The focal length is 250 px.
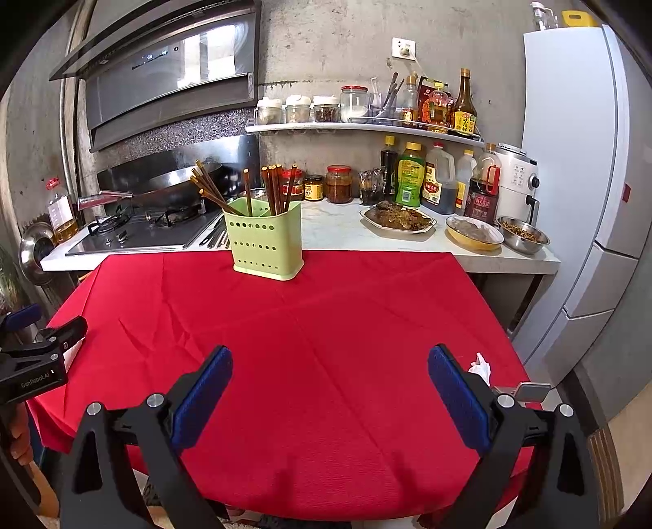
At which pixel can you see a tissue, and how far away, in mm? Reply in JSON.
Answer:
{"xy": [481, 366], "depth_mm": 273}

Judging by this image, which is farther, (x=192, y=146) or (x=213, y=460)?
(x=192, y=146)

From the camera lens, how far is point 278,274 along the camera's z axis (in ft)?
1.559

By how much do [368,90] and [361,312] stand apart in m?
0.704

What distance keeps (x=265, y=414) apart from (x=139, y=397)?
0.189 metres

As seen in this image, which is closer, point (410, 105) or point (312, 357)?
point (312, 357)

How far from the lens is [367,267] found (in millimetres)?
515

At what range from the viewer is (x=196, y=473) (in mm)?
181

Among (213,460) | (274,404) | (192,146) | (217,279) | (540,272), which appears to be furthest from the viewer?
(192,146)

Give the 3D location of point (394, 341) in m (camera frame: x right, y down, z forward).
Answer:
(0.096, 0.094, 0.356)

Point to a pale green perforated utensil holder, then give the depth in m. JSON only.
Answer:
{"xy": [265, 240], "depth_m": 0.438}

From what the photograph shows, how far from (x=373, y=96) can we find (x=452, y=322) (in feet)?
2.324

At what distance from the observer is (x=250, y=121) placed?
755 mm

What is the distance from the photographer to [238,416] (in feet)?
0.824

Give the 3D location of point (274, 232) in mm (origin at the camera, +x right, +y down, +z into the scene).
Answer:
(-94, -78, 423)

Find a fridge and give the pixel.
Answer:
(583, 183)

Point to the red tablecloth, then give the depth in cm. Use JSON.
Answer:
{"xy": [326, 346], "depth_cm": 34.8}

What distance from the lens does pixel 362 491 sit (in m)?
0.182

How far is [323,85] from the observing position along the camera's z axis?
68.6 cm

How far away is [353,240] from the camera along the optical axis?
0.626m

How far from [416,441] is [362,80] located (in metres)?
0.981
